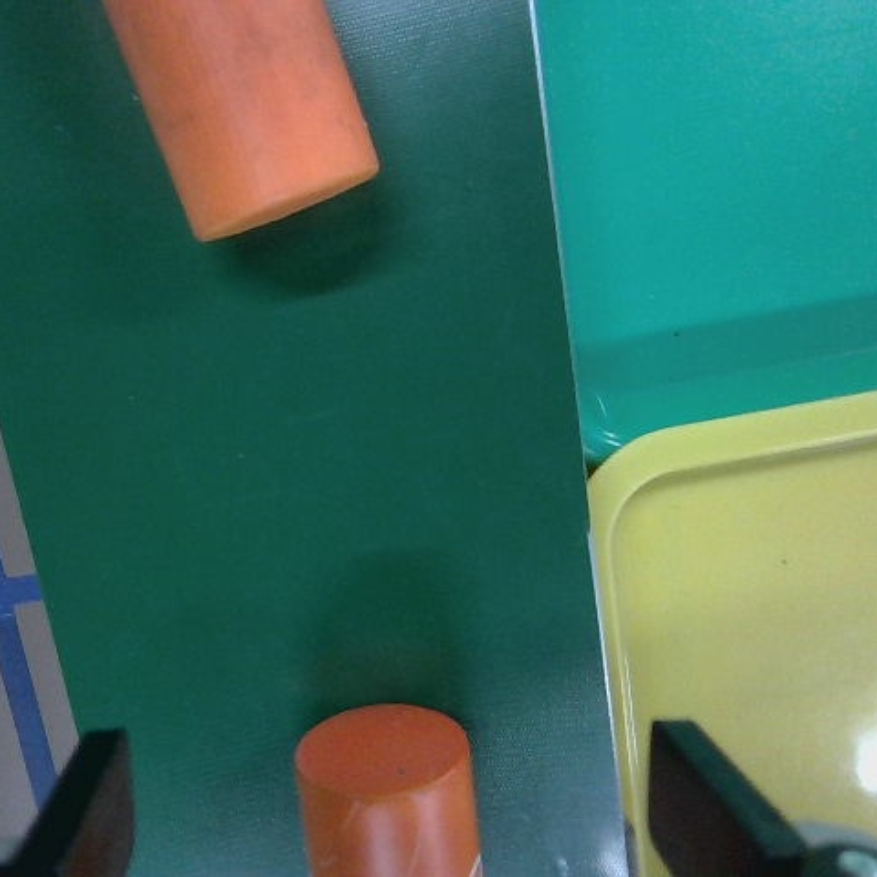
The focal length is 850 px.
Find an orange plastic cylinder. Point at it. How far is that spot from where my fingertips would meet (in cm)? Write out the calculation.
Where the fingertips would meet: pixel (384, 744), depth: about 16.0 cm
Orange plastic cylinder: pixel (384, 771), depth: about 20.3 cm
Ahead = object depth - fingertip depth = 20.3 - 16.0 = 4.3 cm
Right of the fingertips: about 0.3 cm
Down from the fingertips: about 2.2 cm
Straight-line distance = sqrt(ahead^2 + right^2 + down^2) = sqrt(4.3^2 + 0.3^2 + 2.2^2) = 4.8 cm
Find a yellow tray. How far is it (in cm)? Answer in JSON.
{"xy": [750, 528], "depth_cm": 30.5}
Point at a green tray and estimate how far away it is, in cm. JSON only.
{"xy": [726, 136], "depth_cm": 27.9}
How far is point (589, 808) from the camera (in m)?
0.248
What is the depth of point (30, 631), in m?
0.303
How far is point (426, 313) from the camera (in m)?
0.218
